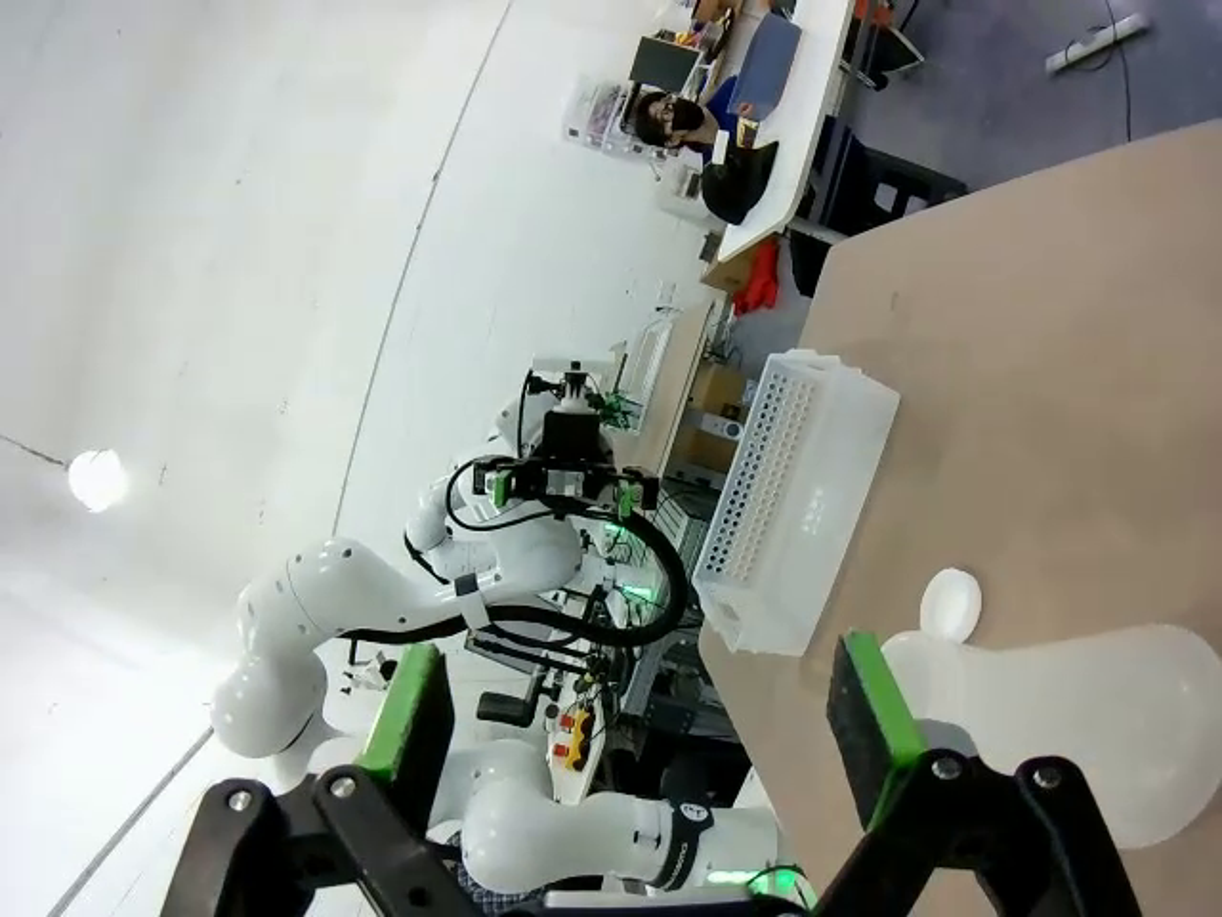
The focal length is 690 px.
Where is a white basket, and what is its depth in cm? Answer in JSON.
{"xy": [821, 419], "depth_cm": 58.3}
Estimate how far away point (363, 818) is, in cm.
8.4
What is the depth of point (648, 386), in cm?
225.2
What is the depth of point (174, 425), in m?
3.769
